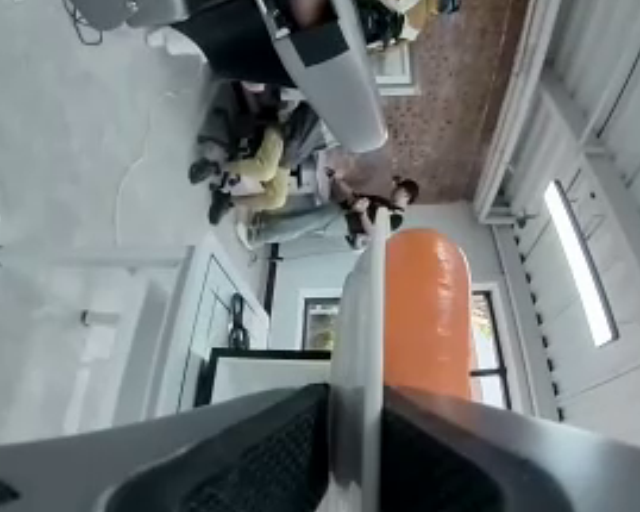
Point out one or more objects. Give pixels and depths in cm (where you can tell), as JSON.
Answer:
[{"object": "carrot", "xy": [429, 310], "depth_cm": 12.4}, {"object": "plate", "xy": [348, 320]}]

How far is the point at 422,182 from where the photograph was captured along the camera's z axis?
4013mm

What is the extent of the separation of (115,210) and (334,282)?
279.8 centimetres

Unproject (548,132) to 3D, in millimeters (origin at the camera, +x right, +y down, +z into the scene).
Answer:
(2062, -1083, 2747)

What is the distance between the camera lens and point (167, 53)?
6.283 ft

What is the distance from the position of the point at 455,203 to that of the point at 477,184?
403mm

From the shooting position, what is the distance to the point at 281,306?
4.03 metres

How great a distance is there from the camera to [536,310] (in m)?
3.39

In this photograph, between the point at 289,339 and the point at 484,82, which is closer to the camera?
the point at 484,82

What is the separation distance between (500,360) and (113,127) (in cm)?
400.0

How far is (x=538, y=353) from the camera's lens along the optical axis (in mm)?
3202

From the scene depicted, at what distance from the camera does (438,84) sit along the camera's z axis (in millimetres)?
2881

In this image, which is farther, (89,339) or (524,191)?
(524,191)

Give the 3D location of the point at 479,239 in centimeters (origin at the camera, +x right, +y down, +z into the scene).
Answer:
(191.3, -17.4, 407.1)

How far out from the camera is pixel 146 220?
1.85 m

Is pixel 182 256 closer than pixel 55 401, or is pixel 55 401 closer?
pixel 182 256

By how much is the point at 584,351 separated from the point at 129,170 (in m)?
3.44

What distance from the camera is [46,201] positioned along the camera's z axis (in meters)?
1.19
